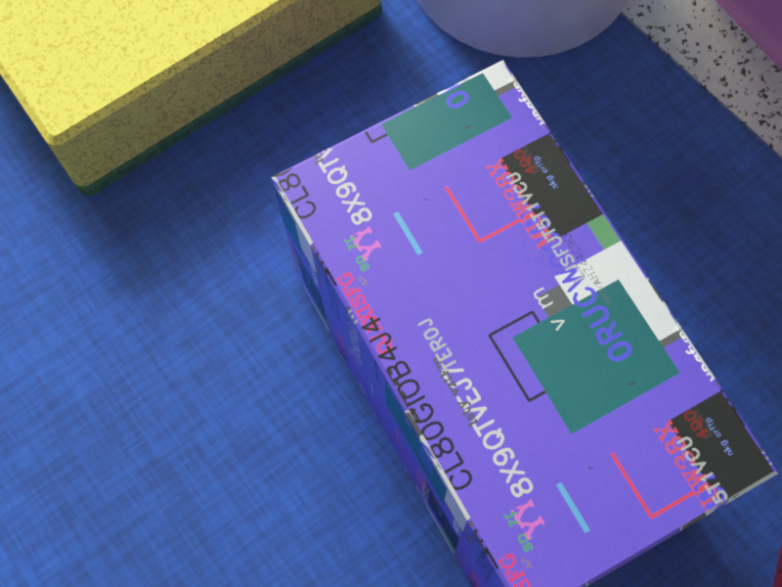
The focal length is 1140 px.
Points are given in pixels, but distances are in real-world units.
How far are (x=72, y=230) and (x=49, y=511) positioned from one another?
8.3 cm

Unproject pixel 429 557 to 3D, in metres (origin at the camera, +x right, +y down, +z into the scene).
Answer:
(0.011, 0.072, 0.311)

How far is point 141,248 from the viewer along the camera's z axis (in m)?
0.340

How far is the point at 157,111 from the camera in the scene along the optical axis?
1.076 feet

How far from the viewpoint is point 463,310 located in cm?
25.7

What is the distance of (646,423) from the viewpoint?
0.248m

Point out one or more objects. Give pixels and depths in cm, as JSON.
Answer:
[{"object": "box", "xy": [511, 340], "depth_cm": 25.4}]

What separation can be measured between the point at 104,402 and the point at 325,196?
0.342 ft

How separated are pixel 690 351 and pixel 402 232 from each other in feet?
0.230

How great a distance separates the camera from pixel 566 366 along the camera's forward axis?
25.2 cm

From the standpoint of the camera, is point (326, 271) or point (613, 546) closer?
point (613, 546)

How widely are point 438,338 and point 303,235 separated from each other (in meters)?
0.040

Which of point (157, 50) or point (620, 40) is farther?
point (620, 40)

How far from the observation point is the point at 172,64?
31.7 centimetres

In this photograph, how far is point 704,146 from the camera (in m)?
0.349

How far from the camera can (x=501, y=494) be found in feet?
0.799

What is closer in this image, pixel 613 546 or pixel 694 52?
pixel 613 546

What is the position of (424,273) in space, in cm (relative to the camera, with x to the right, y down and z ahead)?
(0.8, -0.5, 26.0)
